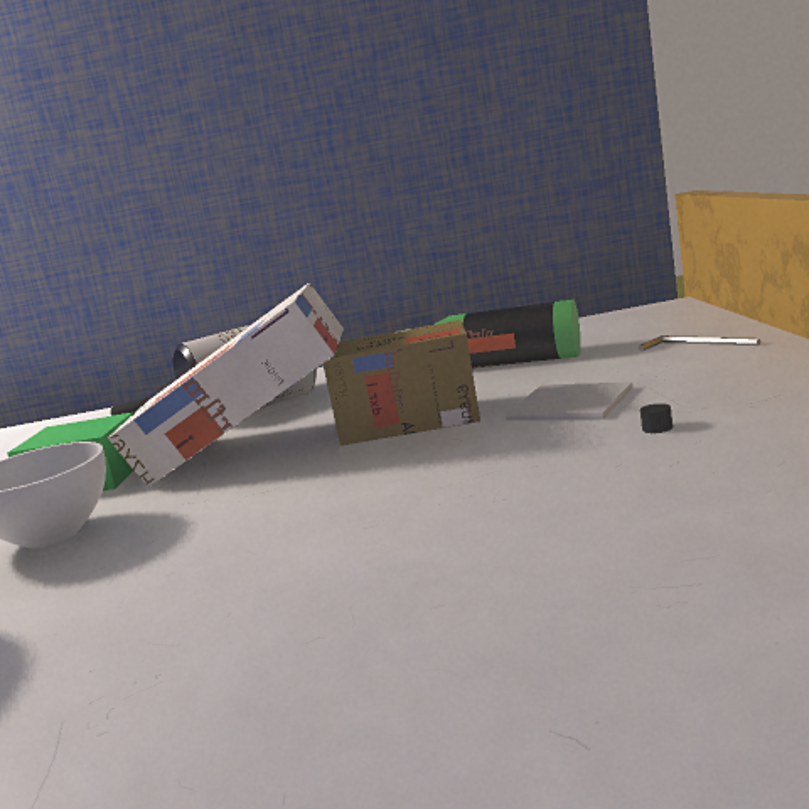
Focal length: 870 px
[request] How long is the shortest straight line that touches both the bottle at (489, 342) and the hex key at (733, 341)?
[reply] approximately 0.048 m
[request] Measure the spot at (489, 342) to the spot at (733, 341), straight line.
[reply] approximately 0.191 m
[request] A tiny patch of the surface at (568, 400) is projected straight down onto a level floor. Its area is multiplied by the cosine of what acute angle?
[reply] approximately 0°
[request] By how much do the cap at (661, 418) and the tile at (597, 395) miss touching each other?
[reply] approximately 0.034 m
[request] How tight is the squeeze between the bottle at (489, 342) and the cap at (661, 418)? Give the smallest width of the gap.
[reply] approximately 0.187 m
